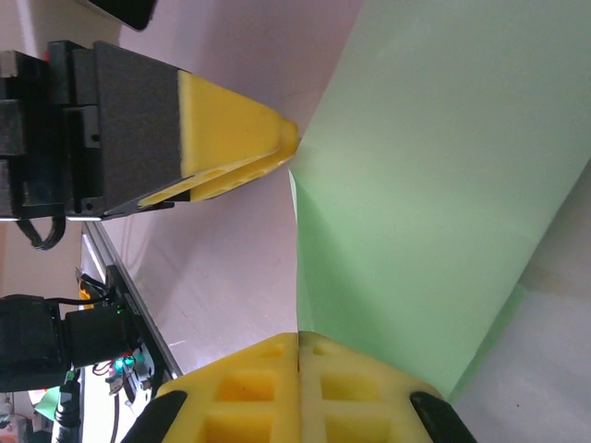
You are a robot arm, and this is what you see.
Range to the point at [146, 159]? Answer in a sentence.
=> The point at [146, 159] lies at roughly 4.9 inches from the camera.
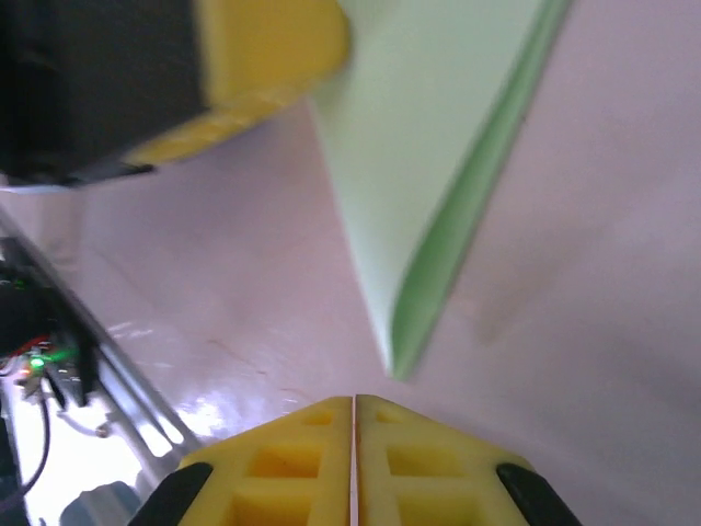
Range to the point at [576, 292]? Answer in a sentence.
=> The point at [576, 292] lies at roughly 3.4 inches from the camera.
